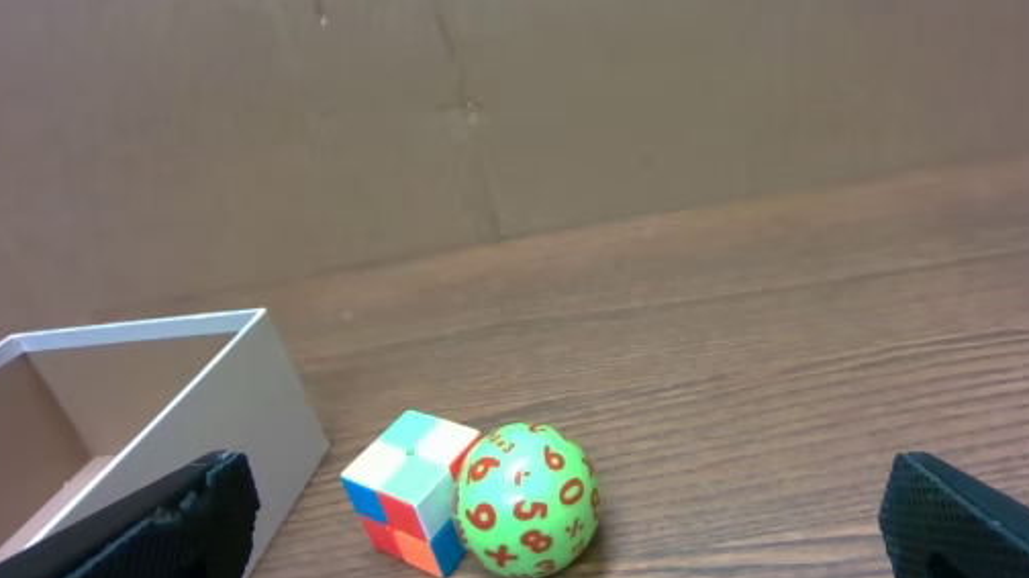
Query: With the gripper opened to 9 cm, will the green numbered ball at <527, 485> fit between the fingers?
A) No
B) Yes
Result: B) Yes
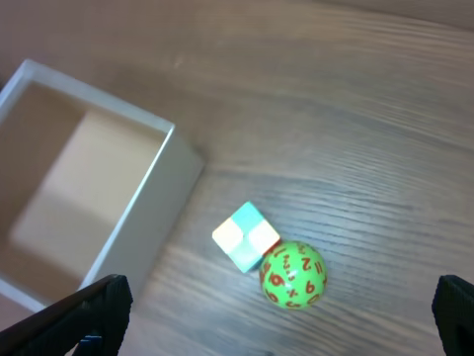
Query: With the gripper opened to 3 cm, will the colourful puzzle cube at <246, 236> fit between the fingers?
A) Yes
B) No
Result: B) No
